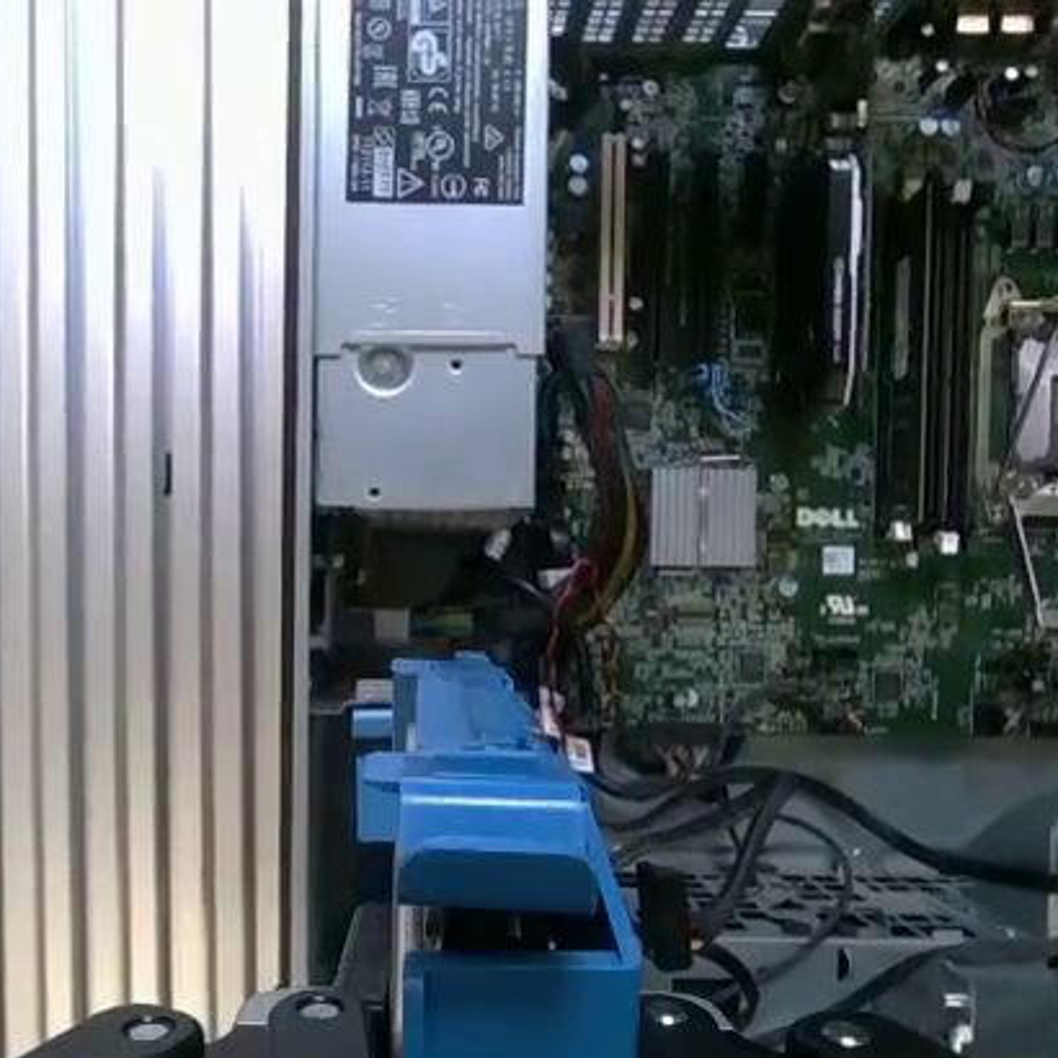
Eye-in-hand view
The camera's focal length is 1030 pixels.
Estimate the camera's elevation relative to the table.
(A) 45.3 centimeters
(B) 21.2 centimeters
(A)
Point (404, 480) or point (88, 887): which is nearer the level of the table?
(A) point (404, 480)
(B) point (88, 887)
(B)
